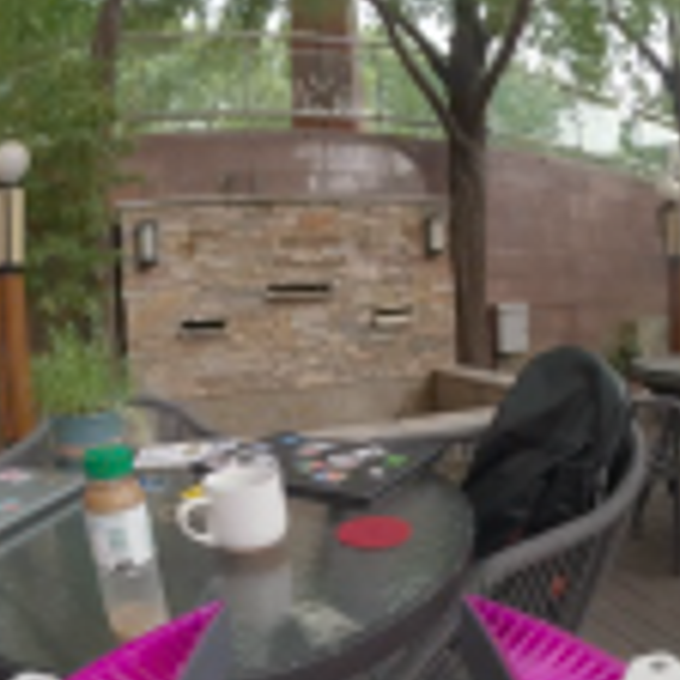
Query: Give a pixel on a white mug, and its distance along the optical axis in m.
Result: column 239, row 506, 0.52 m
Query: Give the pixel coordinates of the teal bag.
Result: There isn't a teal bag in this view.
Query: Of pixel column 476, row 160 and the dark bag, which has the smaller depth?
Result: the dark bag
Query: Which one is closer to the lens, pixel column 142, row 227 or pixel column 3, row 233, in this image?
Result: pixel column 3, row 233
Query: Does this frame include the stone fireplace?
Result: yes
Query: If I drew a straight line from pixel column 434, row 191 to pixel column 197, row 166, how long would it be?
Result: approximately 1.86 m
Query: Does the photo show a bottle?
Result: yes
